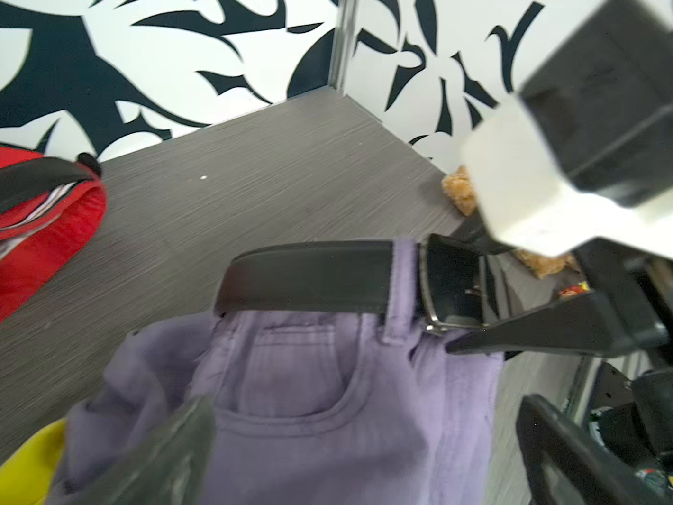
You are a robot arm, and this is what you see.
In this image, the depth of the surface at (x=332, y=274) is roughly 16.6 cm.
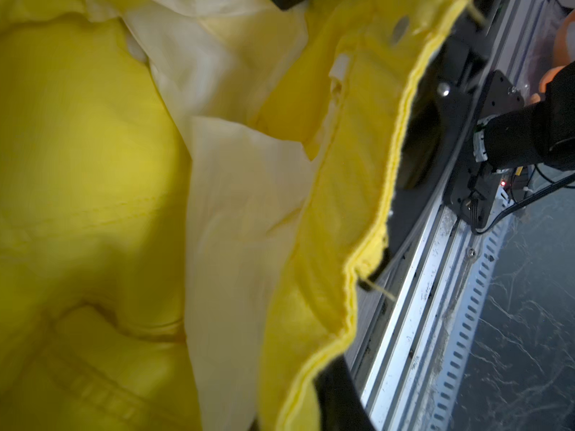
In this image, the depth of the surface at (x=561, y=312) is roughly 34.2 cm.
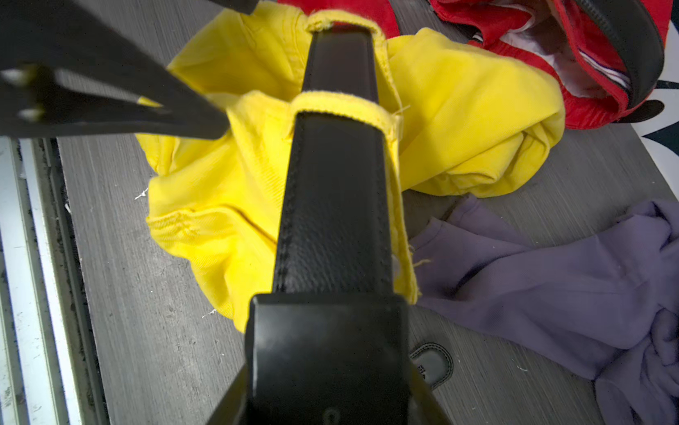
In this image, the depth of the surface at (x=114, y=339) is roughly 26.4 cm.
